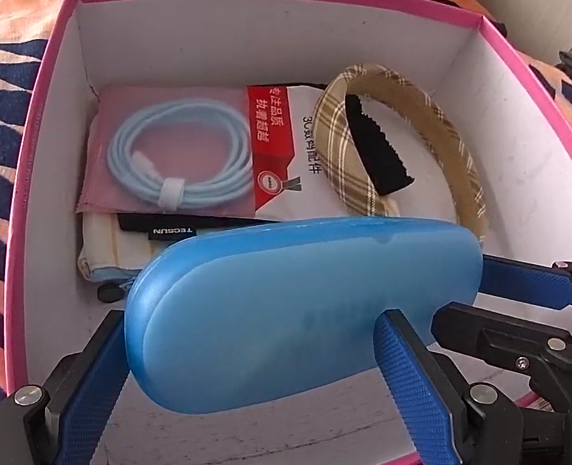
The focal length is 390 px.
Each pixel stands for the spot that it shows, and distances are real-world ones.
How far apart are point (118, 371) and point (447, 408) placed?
8.3cm

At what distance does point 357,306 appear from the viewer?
4.59 inches

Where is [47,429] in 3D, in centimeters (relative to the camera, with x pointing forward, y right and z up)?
(6.2, -4.8, -4.1)

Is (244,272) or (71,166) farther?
(71,166)

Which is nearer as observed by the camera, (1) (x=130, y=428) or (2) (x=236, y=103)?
(1) (x=130, y=428)

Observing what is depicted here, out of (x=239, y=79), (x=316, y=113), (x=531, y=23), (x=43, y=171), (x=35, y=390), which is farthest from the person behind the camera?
(x=531, y=23)

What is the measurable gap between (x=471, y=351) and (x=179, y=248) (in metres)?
0.109

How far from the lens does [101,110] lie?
221 millimetres

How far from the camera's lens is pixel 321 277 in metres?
0.109

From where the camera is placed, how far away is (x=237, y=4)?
20.3 centimetres

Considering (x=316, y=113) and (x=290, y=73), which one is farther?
(x=290, y=73)

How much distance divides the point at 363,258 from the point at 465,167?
203 mm

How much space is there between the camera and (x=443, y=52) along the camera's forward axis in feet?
0.888

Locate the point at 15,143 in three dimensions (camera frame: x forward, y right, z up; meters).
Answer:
(0.223, -0.189, 0.061)

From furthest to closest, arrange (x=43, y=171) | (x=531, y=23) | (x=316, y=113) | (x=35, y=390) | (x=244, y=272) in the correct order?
(x=531, y=23) > (x=316, y=113) > (x=43, y=171) > (x=244, y=272) > (x=35, y=390)

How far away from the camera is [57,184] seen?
14.9 cm

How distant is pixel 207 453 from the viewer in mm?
169

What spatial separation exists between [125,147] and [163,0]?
89mm

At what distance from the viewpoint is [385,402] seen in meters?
0.201

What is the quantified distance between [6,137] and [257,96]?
7.26 inches

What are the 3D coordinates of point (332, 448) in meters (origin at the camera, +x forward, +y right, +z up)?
(0.168, 0.024, -0.104)

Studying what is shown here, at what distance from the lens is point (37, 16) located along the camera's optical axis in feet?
1.020

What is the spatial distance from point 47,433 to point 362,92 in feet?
0.901
